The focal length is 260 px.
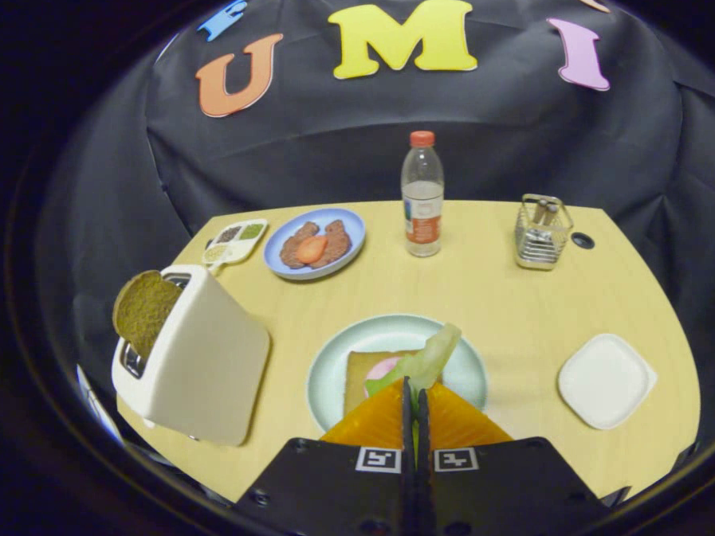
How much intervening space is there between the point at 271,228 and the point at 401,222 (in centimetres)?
31.3

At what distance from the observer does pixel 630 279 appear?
26.6 centimetres

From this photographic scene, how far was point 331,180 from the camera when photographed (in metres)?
0.711

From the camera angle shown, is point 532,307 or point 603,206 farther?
point 603,206

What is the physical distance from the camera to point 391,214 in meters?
0.559

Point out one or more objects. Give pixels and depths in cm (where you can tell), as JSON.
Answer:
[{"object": "plate", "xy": [328, 376], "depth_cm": 28.8}, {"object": "leafy greens", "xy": [424, 361]}]

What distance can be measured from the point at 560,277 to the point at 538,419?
27.3 cm

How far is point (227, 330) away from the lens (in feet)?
0.859

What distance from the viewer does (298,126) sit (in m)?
0.600

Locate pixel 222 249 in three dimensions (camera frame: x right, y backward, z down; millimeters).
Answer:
(-325, -545, -48)

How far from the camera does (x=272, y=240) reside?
20.25 inches

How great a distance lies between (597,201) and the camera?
518mm

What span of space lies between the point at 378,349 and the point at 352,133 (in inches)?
23.82

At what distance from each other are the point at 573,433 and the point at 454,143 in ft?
2.382

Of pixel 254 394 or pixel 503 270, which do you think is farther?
pixel 503 270

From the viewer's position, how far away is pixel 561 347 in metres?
0.240

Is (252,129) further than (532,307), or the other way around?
(252,129)

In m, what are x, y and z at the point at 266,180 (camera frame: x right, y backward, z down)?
(-0.300, -0.728, -0.306)
